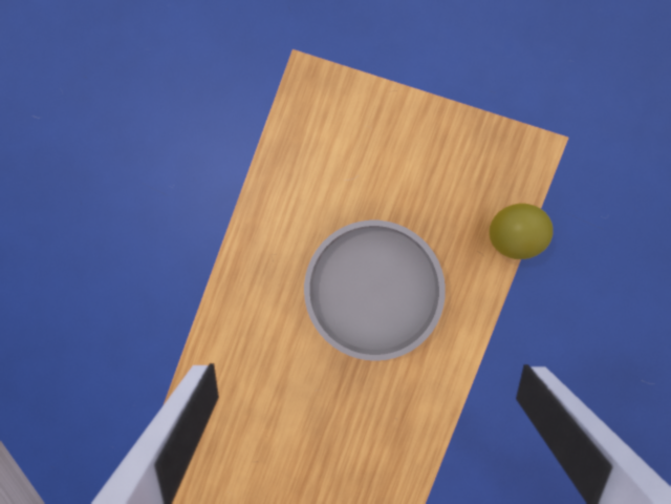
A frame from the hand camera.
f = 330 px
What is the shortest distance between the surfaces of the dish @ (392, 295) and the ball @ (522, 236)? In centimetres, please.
4.3 centimeters
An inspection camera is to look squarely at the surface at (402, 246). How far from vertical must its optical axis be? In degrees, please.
0°
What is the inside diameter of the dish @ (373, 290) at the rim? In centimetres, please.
10.4 centimeters
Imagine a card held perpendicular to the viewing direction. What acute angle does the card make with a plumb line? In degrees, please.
84°
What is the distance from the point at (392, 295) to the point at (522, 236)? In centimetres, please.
10.7 centimeters
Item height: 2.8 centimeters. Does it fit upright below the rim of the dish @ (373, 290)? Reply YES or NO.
NO
